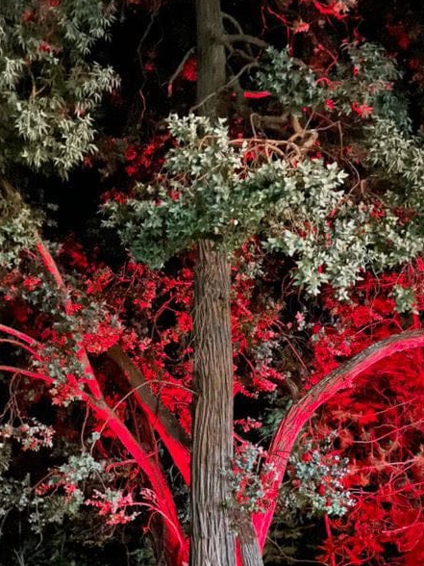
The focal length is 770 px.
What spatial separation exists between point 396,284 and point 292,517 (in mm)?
5661

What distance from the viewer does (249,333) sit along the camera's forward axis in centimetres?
1032

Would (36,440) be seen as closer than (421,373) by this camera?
Yes

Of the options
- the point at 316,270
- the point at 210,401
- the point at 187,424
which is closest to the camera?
the point at 316,270

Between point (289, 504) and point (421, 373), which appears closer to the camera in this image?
point (289, 504)

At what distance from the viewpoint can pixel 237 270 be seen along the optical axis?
10.2m

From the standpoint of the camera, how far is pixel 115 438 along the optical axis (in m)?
11.8

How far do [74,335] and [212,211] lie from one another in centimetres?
257

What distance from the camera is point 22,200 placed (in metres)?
8.98

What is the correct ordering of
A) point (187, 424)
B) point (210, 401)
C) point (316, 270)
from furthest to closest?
point (187, 424) > point (210, 401) > point (316, 270)

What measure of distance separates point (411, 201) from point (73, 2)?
4047 millimetres

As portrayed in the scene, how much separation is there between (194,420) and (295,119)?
143 inches

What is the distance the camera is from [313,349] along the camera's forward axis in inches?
447

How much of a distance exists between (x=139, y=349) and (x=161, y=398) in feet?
2.80

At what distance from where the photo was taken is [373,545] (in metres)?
11.8

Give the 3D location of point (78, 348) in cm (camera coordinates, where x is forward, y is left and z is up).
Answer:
(884, 154, -76)

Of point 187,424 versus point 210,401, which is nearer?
point 210,401

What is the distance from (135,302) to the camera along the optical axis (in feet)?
36.5

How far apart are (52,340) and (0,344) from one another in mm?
2462

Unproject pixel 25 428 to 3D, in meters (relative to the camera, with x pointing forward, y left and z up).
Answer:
(9.08, 2.22, -1.73)

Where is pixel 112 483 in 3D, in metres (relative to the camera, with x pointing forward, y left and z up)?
(11.18, 1.46, -2.95)

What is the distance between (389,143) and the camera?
8.35 meters

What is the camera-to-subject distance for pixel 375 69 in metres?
8.79
